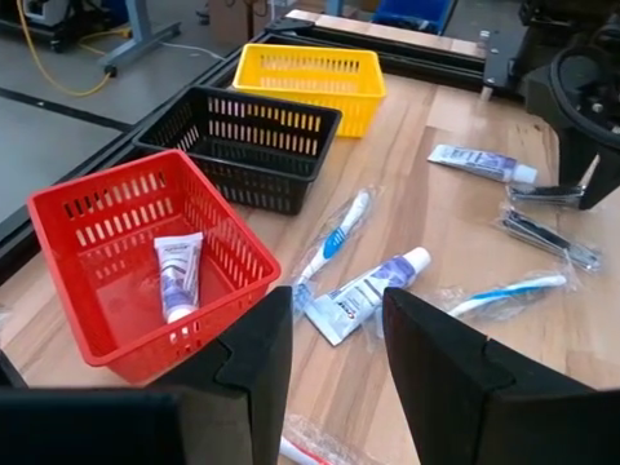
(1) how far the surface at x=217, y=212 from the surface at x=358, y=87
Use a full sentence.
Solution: distance from the surface at x=217, y=212 to the surface at x=358, y=87 is roughly 29.3 centimetres
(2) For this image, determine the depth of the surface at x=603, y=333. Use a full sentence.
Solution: As far as I can tell, the surface at x=603, y=333 is 29.7 centimetres from the camera.
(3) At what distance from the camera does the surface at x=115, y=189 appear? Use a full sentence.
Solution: The surface at x=115, y=189 is at a depth of 30.5 centimetres.
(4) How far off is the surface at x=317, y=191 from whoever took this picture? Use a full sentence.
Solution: The surface at x=317, y=191 is at a depth of 38.9 centimetres.
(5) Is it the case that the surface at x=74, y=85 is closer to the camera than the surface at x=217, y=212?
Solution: nope
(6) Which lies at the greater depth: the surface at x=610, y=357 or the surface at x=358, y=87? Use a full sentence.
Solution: In this photo, of the surface at x=610, y=357 and the surface at x=358, y=87, the more distant one is the surface at x=358, y=87.
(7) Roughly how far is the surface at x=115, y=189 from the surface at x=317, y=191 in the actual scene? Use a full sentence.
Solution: The surface at x=317, y=191 lies at a distance from the surface at x=115, y=189 of about 17.2 centimetres.
